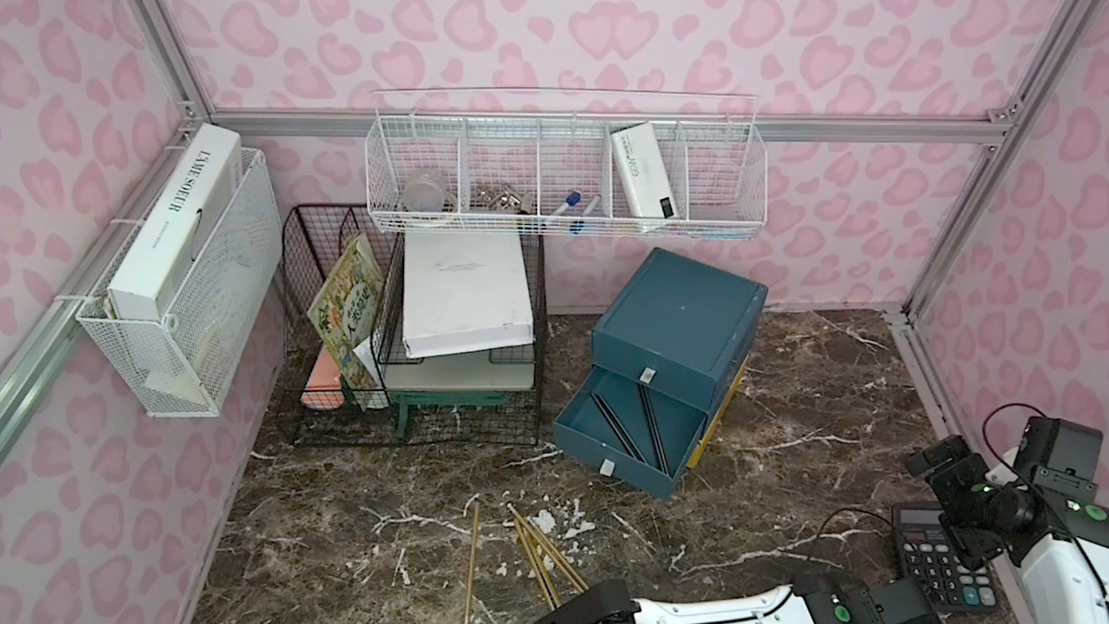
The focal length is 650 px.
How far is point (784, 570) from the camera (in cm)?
90.6
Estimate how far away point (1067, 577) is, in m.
0.495
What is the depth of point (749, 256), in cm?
118.8
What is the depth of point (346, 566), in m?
0.922
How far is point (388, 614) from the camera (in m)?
0.877
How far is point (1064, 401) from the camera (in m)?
0.921
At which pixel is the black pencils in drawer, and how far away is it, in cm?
(624, 439), 95.1 cm
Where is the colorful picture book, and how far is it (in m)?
(343, 313), 1.000 m
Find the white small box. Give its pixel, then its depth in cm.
(637, 147), 92.6 cm
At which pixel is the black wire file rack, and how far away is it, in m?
(391, 336), 0.949 m
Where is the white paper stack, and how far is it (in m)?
(466, 295), 0.907 m
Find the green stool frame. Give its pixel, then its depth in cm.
(402, 400), 97.7 cm
